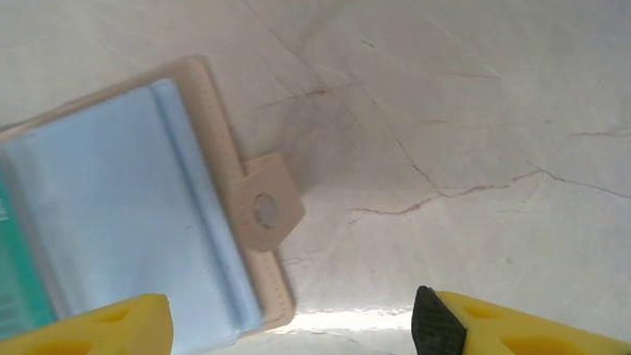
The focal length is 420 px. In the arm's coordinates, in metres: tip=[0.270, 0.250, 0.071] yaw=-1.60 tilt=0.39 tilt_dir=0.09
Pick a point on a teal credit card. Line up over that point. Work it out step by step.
Teal credit card: at (0, 296)
Where the gripper would land: (301, 239)
Offset right in the picture ≈ -0.116 m
Offset up in the picture ≈ -0.021 m
Picture right, in the arm's axes = (cos(yaw), sin(yaw)) = (cos(-1.60), sin(-1.60)) = (-0.029, -1.000)
Picture up, in the arm's axes = (-sin(yaw), cos(yaw)) = (1.000, -0.029)
Move = offset right × picture right + offset up × picture up = -0.116 × (-0.029, -1.000) + (-0.021) × (1.000, -0.029) = (-0.018, 0.117) m
Target = tip + move = (0.270, 0.250) + (-0.018, 0.117) = (0.252, 0.367) m
Length of the move = √((-0.018)² + 0.117²) = 0.118 m
Lined up already (within 0.02 m)? 0.118 ≥ 0.02, so no
